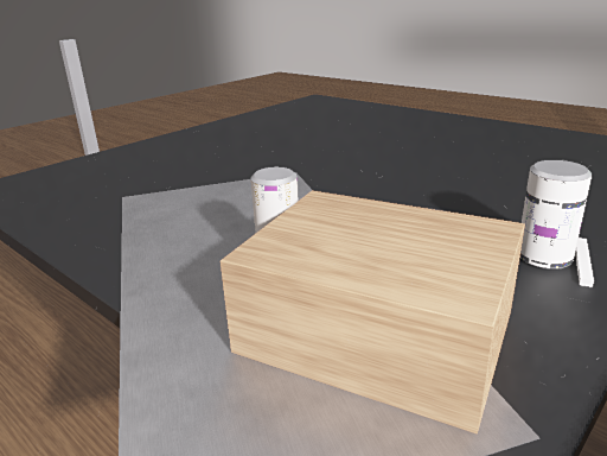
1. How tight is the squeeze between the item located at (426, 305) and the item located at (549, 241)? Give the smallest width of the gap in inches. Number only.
4.3
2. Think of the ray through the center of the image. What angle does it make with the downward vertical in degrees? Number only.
64
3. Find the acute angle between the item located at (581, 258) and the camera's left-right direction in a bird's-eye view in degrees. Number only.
68
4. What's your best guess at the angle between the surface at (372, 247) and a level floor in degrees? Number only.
0
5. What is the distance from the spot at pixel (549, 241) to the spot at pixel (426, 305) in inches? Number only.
12.0
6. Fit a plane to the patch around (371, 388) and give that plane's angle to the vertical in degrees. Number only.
0
